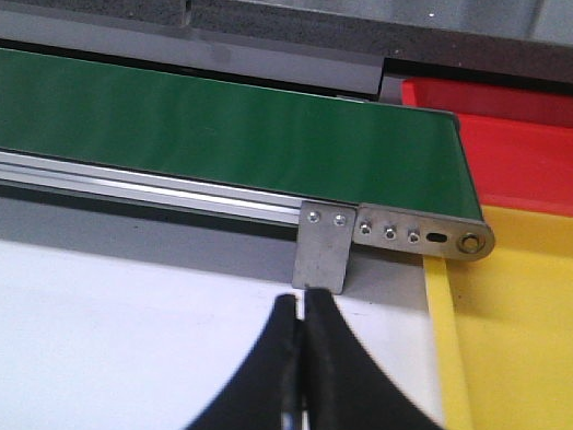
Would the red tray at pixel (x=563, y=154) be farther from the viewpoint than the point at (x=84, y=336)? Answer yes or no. yes
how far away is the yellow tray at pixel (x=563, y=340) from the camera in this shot 33.2 cm
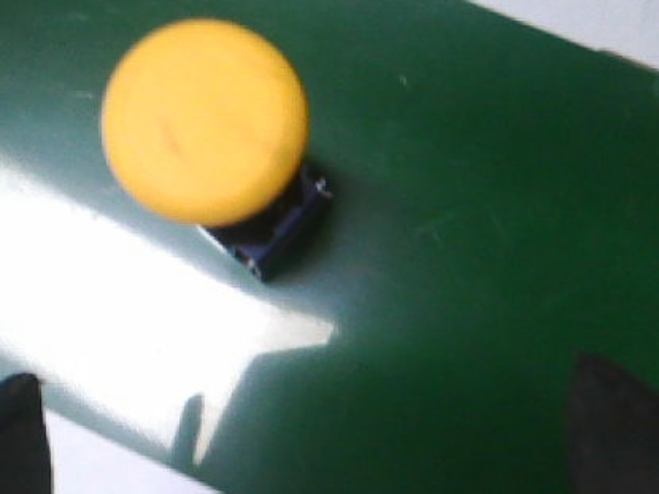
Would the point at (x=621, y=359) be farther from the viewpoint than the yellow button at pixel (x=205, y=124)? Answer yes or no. yes
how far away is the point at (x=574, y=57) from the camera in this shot 21.7 cm
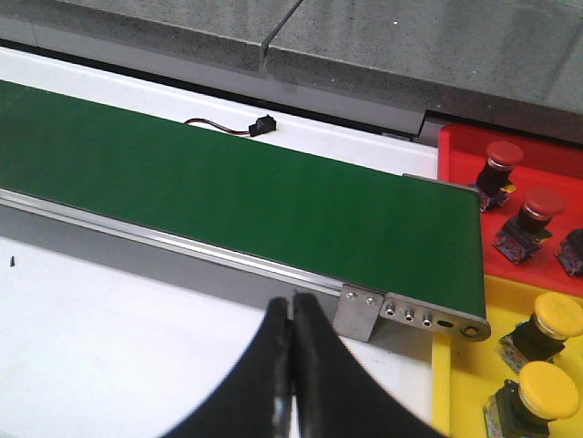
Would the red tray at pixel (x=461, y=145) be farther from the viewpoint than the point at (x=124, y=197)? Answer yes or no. yes
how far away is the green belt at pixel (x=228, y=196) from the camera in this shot 40.6 cm
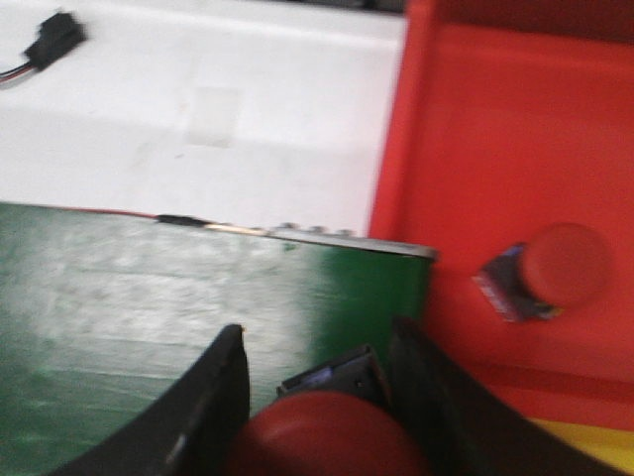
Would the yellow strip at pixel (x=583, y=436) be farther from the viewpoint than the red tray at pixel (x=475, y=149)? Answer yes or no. no
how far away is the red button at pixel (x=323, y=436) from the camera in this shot 8.4 cm
